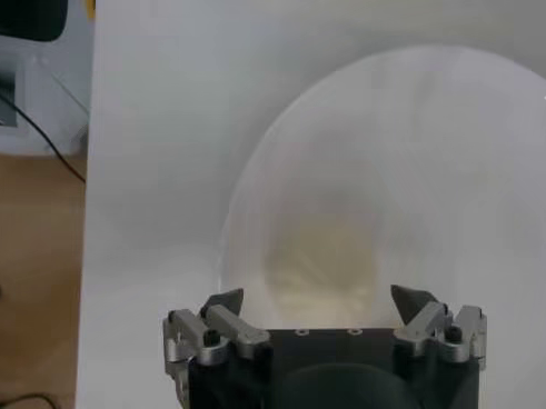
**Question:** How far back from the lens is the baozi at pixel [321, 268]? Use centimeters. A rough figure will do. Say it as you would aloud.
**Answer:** Twenty-seven centimetres

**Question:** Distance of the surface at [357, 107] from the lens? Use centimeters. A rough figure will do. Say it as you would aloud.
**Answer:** Twenty-four centimetres

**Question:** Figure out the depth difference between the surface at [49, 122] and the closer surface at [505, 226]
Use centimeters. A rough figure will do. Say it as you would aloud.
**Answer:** Fifty-one centimetres

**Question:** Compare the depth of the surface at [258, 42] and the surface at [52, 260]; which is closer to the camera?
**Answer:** The surface at [258, 42]

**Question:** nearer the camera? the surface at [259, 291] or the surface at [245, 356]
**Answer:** The surface at [245, 356]

